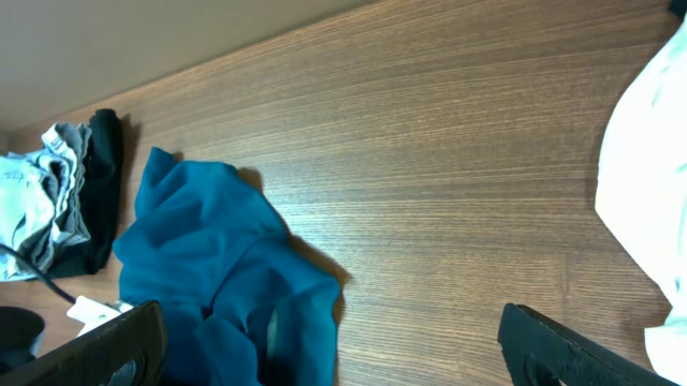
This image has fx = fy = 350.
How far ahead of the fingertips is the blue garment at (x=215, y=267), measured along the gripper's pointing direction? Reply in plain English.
For the fingertips to be even with the blue garment at (x=215, y=267), the arm must advance 255 millimeters.
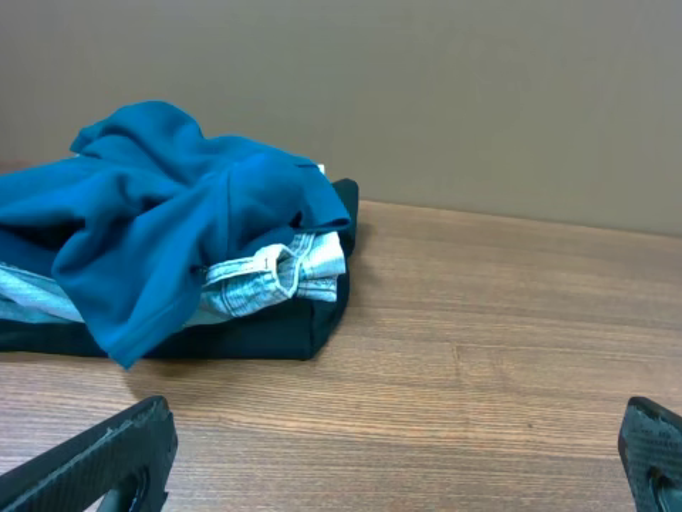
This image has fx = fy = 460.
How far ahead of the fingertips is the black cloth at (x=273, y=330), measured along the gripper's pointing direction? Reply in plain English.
For the fingertips to be even with the black cloth at (x=273, y=330), the arm must advance 206 millimeters.
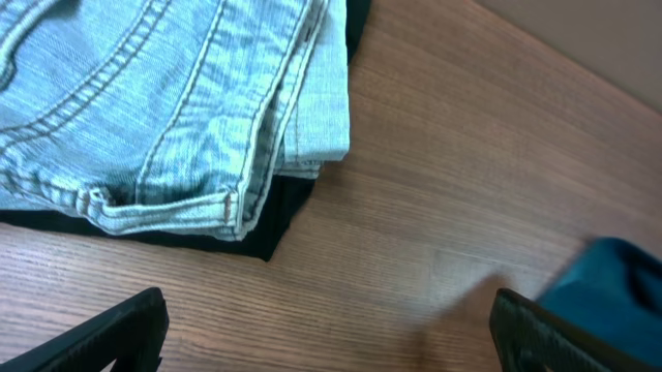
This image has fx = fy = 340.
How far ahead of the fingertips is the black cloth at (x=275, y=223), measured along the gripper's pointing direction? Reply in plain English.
For the fingertips to be even with the black cloth at (x=275, y=223), the arm must advance 99 millimeters.
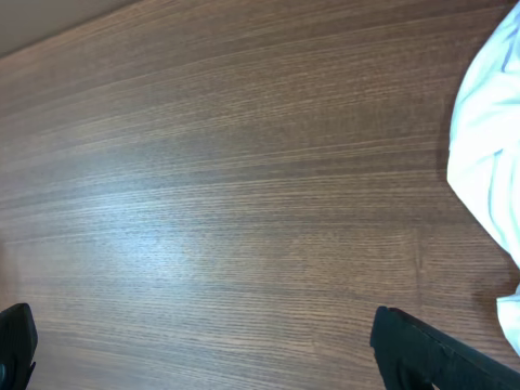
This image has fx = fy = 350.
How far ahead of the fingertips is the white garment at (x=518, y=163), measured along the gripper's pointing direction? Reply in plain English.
For the fingertips to be even with the white garment at (x=518, y=163), the arm must advance 153 millimeters.
